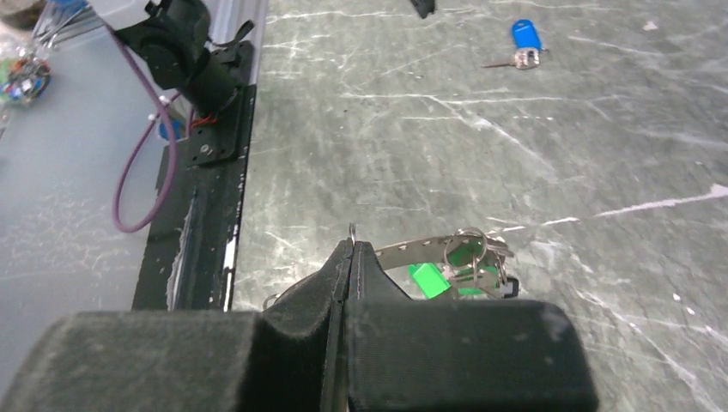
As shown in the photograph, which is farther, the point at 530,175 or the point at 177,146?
the point at 177,146

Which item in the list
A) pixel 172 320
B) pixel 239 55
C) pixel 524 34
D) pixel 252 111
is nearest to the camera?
pixel 172 320

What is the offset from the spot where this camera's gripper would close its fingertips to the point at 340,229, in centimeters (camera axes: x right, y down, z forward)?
(-2.3, 0.6, 20.9)

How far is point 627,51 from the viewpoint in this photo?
347mm

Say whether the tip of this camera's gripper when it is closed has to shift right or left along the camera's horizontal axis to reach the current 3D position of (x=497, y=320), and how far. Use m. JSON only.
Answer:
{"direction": "right", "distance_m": 0.017}

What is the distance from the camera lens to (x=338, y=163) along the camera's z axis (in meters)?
0.392

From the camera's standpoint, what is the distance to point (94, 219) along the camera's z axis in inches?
18.41

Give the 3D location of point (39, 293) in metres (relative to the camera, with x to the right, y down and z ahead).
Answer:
(-0.396, 0.107, 0.440)

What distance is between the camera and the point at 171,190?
0.446 meters

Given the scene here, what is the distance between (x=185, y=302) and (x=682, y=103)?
1.606 feet

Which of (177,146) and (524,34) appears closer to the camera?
(524,34)

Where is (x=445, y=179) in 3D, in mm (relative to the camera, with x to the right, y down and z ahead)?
(70, -23, 347)

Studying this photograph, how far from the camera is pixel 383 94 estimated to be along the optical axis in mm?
415

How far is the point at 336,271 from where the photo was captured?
10.7cm

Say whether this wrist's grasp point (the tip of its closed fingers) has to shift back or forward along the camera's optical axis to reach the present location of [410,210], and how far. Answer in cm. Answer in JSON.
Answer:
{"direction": "forward", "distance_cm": 19.5}

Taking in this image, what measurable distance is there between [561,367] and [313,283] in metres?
0.075

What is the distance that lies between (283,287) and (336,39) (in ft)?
1.060

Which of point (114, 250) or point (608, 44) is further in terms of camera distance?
point (114, 250)

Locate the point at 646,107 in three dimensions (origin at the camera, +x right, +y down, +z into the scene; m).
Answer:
(0.239, -0.083, 0.319)

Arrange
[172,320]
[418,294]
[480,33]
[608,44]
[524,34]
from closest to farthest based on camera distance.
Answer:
[172,320], [418,294], [608,44], [524,34], [480,33]

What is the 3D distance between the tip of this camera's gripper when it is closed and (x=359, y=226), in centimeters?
20.4

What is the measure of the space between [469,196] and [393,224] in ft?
0.237

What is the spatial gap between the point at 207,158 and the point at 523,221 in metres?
0.356

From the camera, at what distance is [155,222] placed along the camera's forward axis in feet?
1.411

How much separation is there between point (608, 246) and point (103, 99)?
27.77 inches

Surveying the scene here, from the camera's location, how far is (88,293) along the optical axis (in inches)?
16.37

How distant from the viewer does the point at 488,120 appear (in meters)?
0.360
